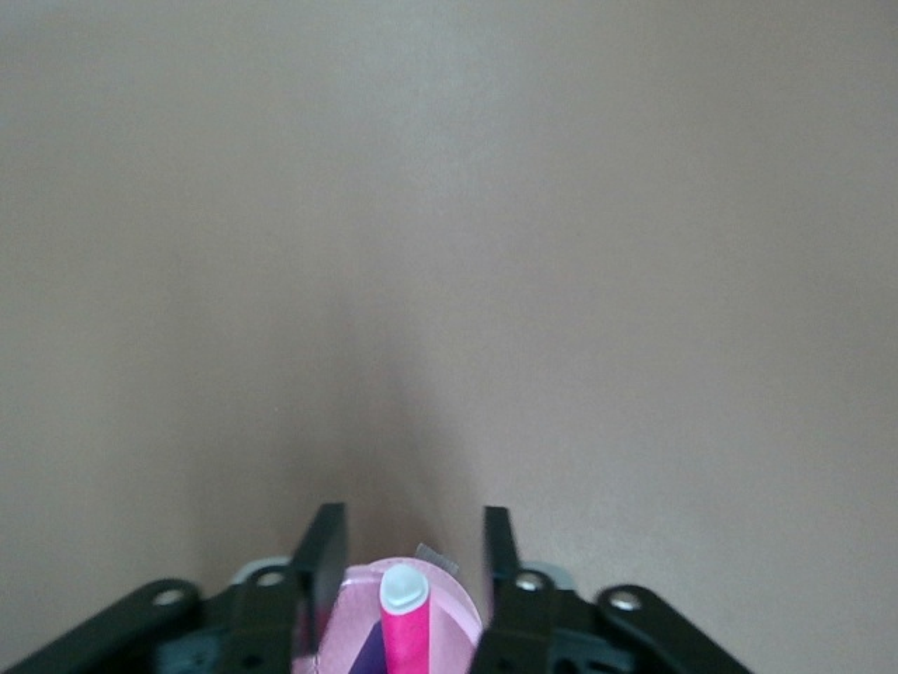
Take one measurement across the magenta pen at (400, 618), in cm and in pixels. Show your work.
True span ≈ 1.4 cm
Edge pixels: (382, 618), (428, 618)
Span in the image = 428 - 382 = 46 px
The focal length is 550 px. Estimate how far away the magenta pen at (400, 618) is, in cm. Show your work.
Distance = focal length * true span / span in the image = 550 * 1.4 / 46 = 16.7 cm
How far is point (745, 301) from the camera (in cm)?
30.9
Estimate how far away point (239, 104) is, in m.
0.355
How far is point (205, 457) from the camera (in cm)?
28.4
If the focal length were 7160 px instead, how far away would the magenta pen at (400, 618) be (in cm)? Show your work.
Distance = focal length * true span / span in the image = 7160 * 1.4 / 46 = 217.9 cm
